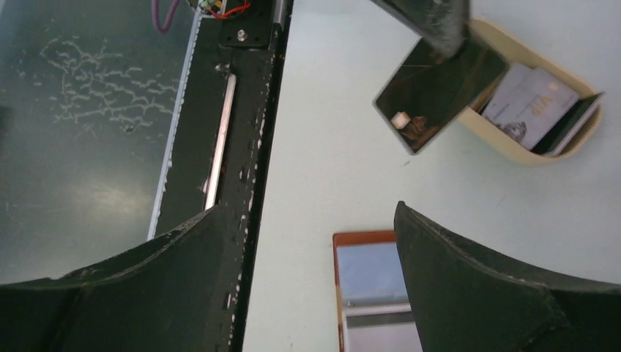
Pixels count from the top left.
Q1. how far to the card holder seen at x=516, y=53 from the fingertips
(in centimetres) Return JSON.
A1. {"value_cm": 35.3}

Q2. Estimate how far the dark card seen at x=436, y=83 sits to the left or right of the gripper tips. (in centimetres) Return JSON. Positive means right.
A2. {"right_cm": 8.3}

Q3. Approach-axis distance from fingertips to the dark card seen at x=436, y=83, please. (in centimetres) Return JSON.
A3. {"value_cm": 9.5}

